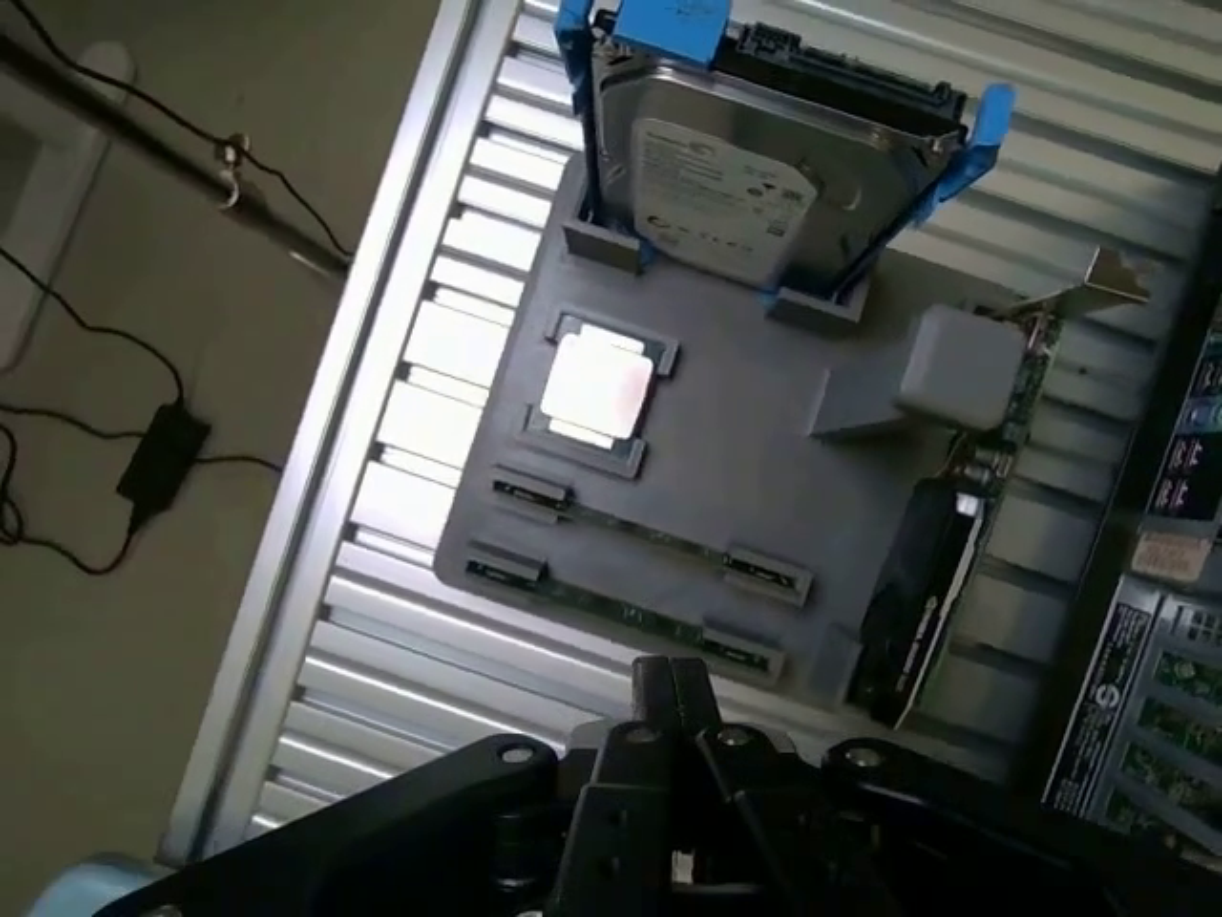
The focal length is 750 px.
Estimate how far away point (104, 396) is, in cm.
123.9
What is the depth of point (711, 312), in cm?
34.0
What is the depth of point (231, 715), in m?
0.353
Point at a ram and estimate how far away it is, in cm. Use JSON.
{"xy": [648, 533], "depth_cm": 33.8}
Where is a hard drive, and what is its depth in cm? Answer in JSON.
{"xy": [737, 161], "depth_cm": 22.7}
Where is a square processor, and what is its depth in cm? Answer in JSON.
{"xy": [594, 383], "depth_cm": 32.8}
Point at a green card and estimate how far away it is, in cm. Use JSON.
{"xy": [938, 575], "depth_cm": 26.4}
